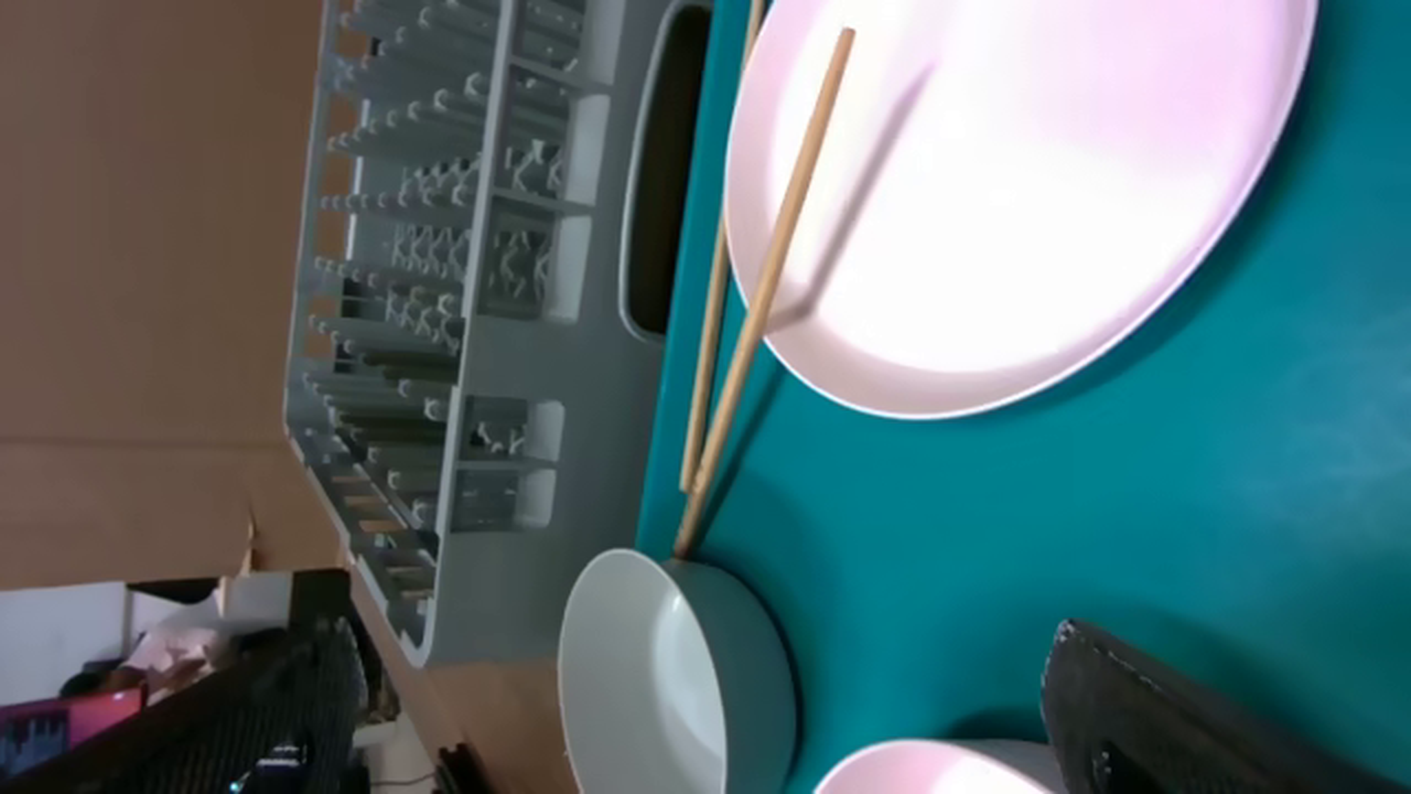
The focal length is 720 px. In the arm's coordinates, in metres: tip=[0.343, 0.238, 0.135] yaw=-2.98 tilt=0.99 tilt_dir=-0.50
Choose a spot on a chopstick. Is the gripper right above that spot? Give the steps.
Chopstick: pixel (801, 177)
Going straight down, the gripper lands at: (1119, 569)
Offset right in the image ≈ -0.076 m
Offset up in the image ≈ 0.120 m
Image right, in the arm's axes = (cos(yaw), sin(yaw)) = (cos(-2.98), sin(-2.98)) = (-0.987, -0.161)
Image up, in the arm's axes = (-sin(yaw), cos(yaw)) = (0.161, -0.987)
Move = offset right × image right + offset up × image up = -0.076 × (-0.987, -0.161) + 0.120 × (0.161, -0.987) = (0.094, -0.106) m
Goal = tip + move = (0.343, 0.238) + (0.094, -0.106) = (0.437, 0.132) m
Distance to move = √(0.094² + (-0.106)²) = 0.142 m
Lined up (within 0.02 m)? 0.142 ≥ 0.02, so no
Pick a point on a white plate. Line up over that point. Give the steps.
White plate: pixel (1054, 129)
Going straight down, the gripper lands at: (1119, 569)
Offset right in the image ≈ -0.008 m
Offset up in the image ≈ 0.121 m
Image right, in the arm's axes = (cos(yaw), sin(yaw)) = (cos(-2.98), sin(-2.98)) = (-0.987, -0.161)
Image up, in the arm's axes = (-sin(yaw), cos(yaw)) = (0.161, -0.987)
Move = offset right × image right + offset up × image up = -0.008 × (-0.987, -0.161) + 0.121 × (0.161, -0.987) = (0.027, -0.118) m
Goal = tip + move = (0.343, 0.238) + (0.027, -0.118) = (0.370, 0.120) m
Distance to move = √(0.027² + (-0.118)²) = 0.121 m
Already lined up (within 0.02 m)? 0.121 ≥ 0.02, so no
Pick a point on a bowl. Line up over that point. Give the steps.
Bowl: pixel (673, 660)
Going straight down, the gripper lands at: (1119, 569)
Offset right in the image ≈ -0.193 m
Offset up in the image ≈ -0.061 m
Image right, in the arm's axes = (cos(yaw), sin(yaw)) = (cos(-2.98), sin(-2.98)) = (-0.987, -0.161)
Image up, in the arm's axes = (-sin(yaw), cos(yaw)) = (0.161, -0.987)
Move = offset right × image right + offset up × image up = -0.193 × (-0.987, -0.161) + (-0.061) × (0.161, -0.987) = (0.181, 0.091) m
Goal = tip + move = (0.343, 0.238) + (0.181, 0.091) = (0.524, 0.329) m
Distance to move = √(0.181² + 0.091²) = 0.203 m
Already lined up (within 0.02 m)? 0.203 ≥ 0.02, so no
